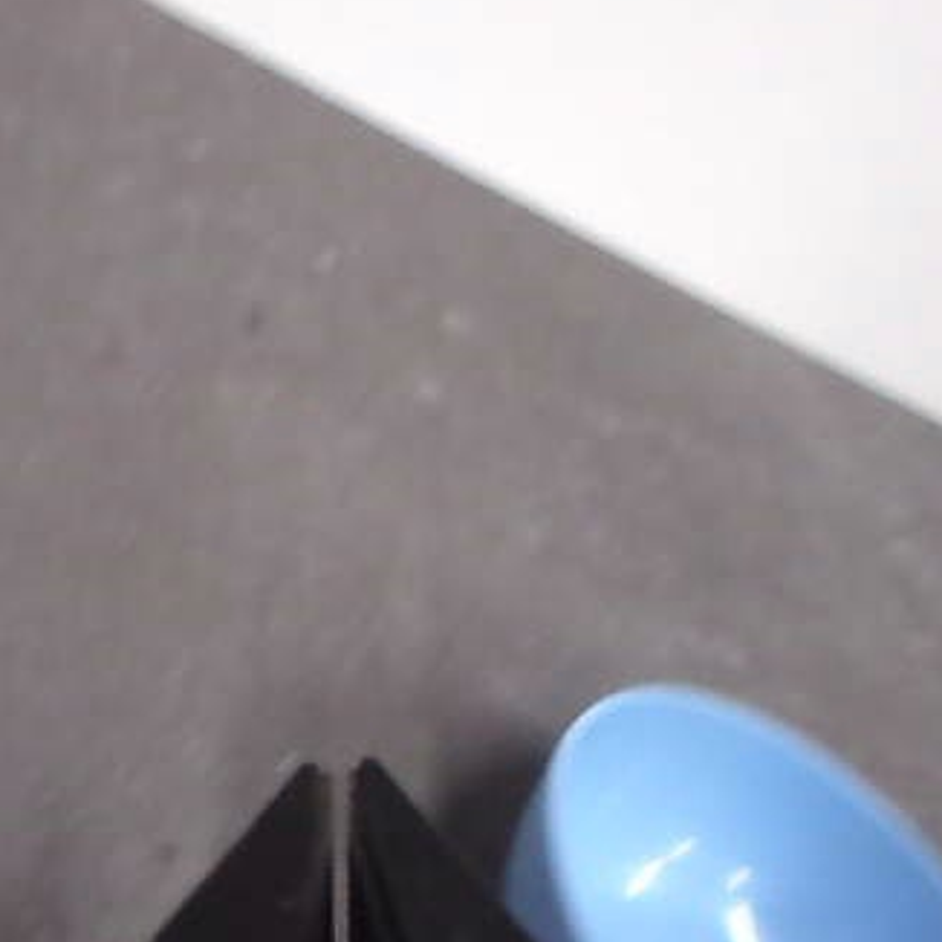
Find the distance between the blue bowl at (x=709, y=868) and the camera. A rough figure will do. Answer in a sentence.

It's 0.34 m away.

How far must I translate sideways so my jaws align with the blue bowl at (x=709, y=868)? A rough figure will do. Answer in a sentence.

I'd say 0.10 m to the right.

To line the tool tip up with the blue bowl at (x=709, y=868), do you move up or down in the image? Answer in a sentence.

Camera frame says down.

